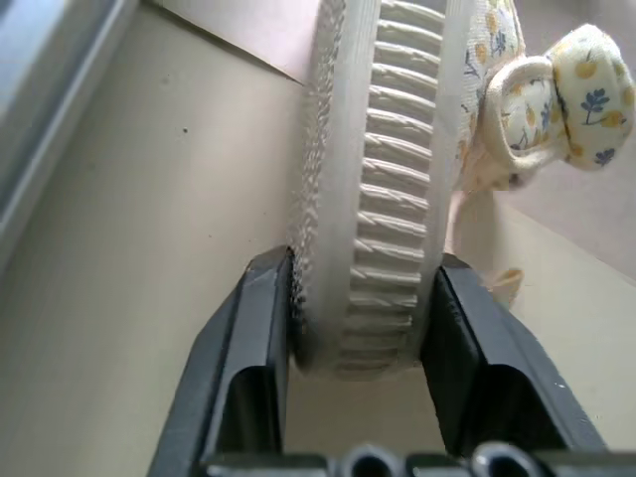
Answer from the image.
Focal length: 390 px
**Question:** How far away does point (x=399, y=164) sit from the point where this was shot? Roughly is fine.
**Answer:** It's 70 mm away.

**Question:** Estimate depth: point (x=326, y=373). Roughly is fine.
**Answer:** 76 mm.

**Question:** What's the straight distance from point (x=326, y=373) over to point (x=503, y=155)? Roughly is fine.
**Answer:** Straight line: 66 mm.

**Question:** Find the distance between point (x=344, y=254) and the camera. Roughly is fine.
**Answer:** 68 mm, roughly.

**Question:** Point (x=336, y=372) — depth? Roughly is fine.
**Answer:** 76 mm.

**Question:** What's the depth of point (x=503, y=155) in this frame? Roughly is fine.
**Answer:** 94 mm.

